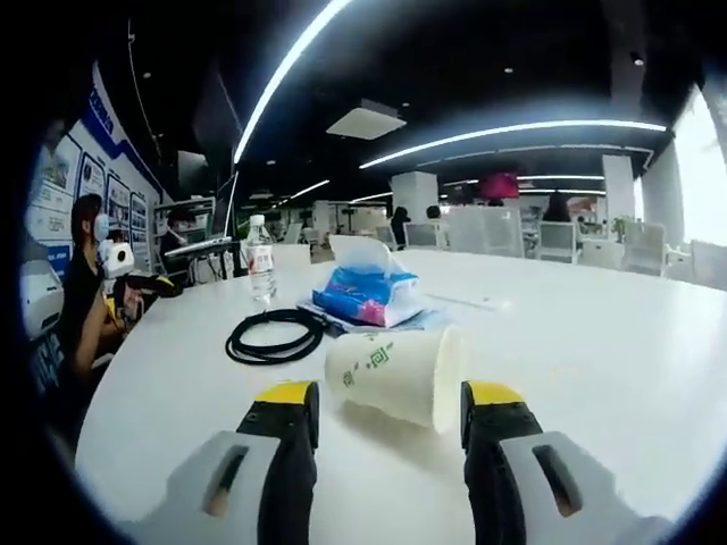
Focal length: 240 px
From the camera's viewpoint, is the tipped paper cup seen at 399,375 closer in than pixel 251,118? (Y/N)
Y.

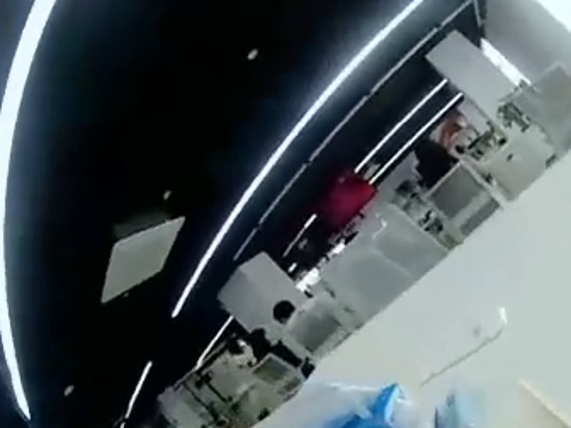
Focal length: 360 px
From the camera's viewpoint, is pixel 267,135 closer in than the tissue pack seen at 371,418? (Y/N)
N.

